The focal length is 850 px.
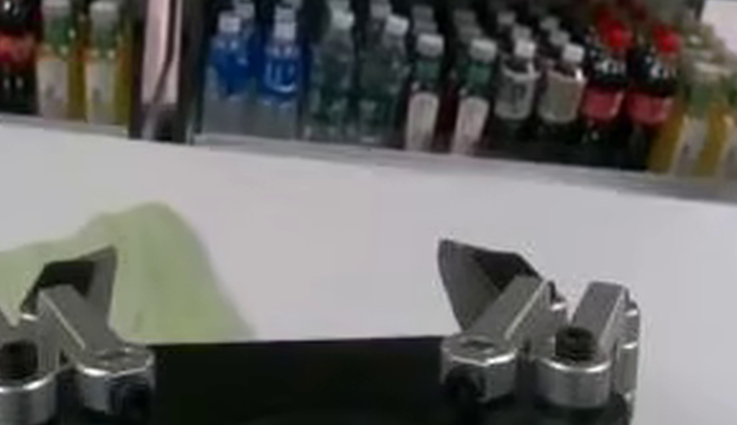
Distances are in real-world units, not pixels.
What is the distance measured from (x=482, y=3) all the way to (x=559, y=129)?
0.862 feet

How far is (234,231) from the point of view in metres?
0.361

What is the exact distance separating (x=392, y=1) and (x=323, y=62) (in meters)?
0.222

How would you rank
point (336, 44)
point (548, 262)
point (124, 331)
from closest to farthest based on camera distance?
point (124, 331) < point (548, 262) < point (336, 44)

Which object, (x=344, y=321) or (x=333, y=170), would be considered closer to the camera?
(x=344, y=321)

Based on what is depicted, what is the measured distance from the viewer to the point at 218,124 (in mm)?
1252

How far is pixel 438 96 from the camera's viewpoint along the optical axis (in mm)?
1277

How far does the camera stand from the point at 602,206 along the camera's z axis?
439mm

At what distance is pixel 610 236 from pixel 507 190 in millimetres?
54

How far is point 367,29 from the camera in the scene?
4.061 feet

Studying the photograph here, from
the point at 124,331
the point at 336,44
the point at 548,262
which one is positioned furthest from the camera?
the point at 336,44

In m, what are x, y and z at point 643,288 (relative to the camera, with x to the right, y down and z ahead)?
(0.118, 0.032, 0.381)

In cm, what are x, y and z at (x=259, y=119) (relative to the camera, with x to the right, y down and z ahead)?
(-16.4, -14.0, 125.6)

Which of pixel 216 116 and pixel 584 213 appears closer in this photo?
pixel 584 213

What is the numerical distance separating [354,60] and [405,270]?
0.912 metres

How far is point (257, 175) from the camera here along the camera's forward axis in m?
0.405

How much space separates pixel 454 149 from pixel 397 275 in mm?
968

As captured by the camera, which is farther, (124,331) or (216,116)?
(216,116)

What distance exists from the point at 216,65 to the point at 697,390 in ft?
3.246

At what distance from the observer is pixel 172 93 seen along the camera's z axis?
1177 mm

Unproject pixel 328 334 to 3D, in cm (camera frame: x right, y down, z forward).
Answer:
(-1.5, 4.4, 31.7)

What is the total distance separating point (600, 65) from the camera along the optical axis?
1280mm

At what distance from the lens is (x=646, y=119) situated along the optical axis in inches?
52.01
